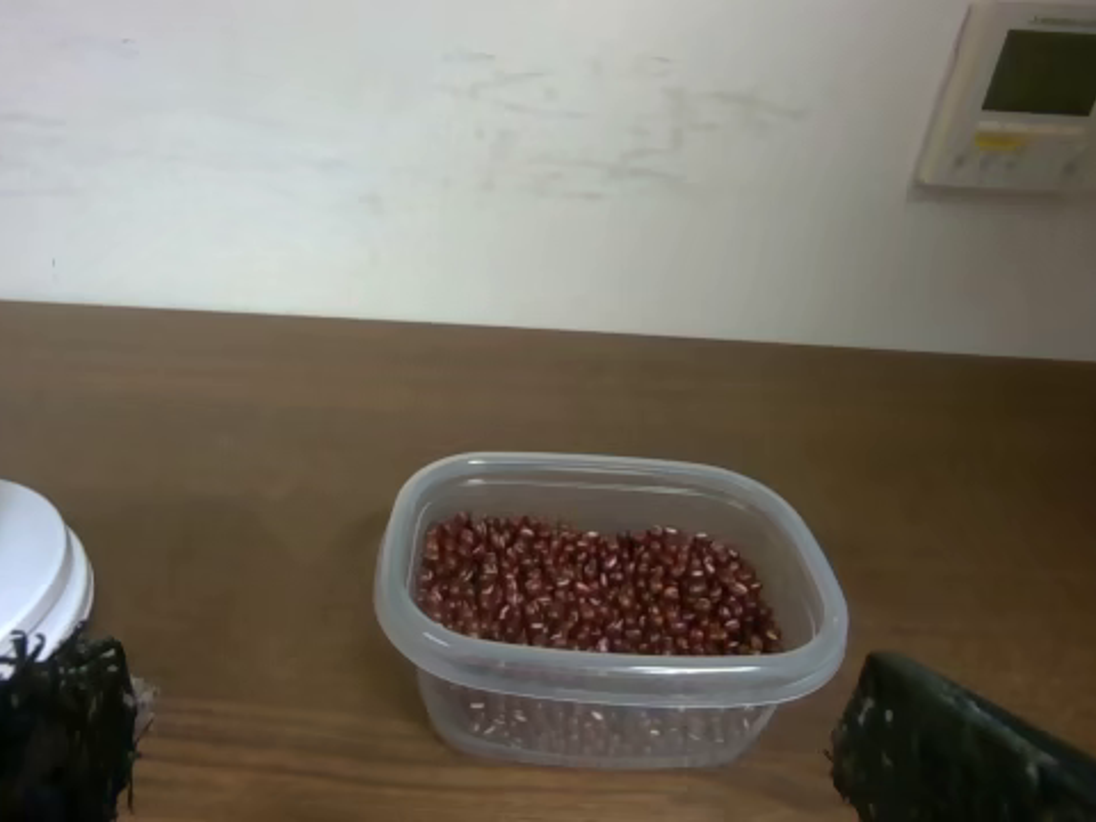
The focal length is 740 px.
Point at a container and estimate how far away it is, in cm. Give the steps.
Position in the image: (542, 706)
Opposite edges: (377, 610), (845, 610)
Apparent span = 845 - 377 = 468 px
Physical span ≈ 15.6 cm
Depth = focal length · physical span / apparent span = 740 · 15.6 / 468 = 24.7 cm
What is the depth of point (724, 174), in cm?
56.6
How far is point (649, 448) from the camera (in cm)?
47.3
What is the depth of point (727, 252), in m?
0.596
